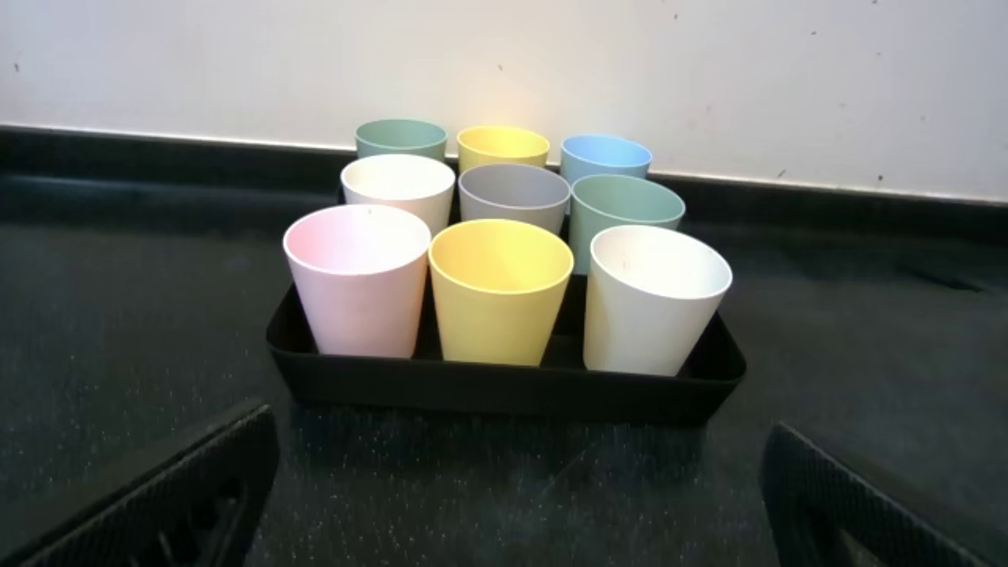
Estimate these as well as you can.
Jaw opening for the yellow cup at [501, 260] (mm)?
about 65mm

Am I right that the white cup at [659, 274] is wider than 90mm?
no

the depth at the pink cup at [355, 244] (mm)?
about 304mm

Please report the distance between the lens and the yellow cup at [501, 260]. Give it in mm.
about 299mm

